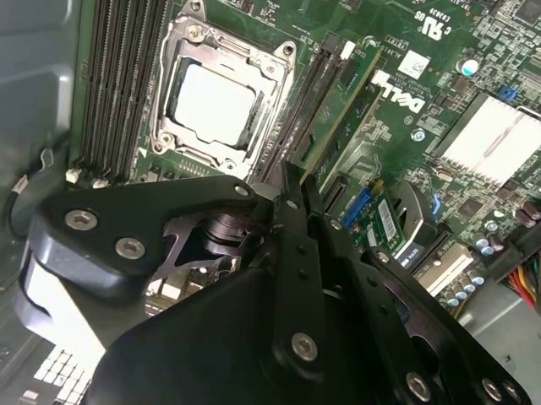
Depth reading at pixel (483,267), in meters? Answer in a sentence.
The camera is 0.241 m from pixel (483,267).
Between pixel (103,62) and pixel (111,90), how far is it, in meters? Answer in a sentence.
It's about 0.017 m.
How far off is pixel (298,45) from whoever took this picture, in meters? Tell me briefly.
Around 0.186 m.
How far is pixel (275,78) beyond pixel (68,248) as seen from the camera, in meters? Tell me briefly.
Something like 0.126 m.
